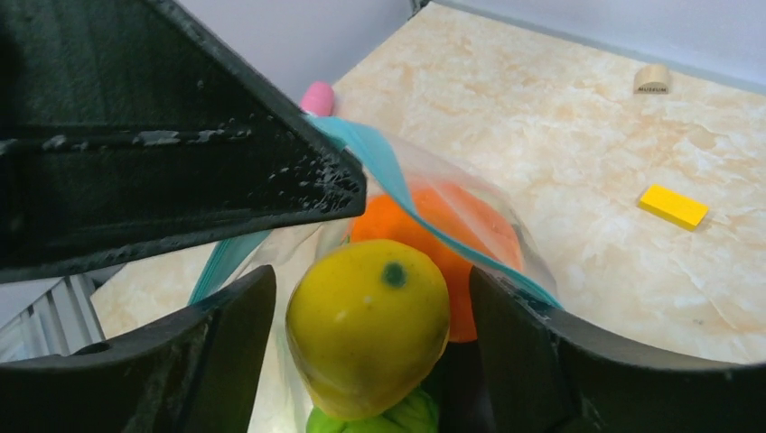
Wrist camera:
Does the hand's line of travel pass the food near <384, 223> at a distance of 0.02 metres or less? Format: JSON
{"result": true}
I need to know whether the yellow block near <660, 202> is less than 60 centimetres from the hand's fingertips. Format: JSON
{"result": true}
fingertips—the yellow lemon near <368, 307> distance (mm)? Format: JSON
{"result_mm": 32}
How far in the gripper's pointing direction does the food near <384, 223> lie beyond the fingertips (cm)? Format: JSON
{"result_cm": 2.9}
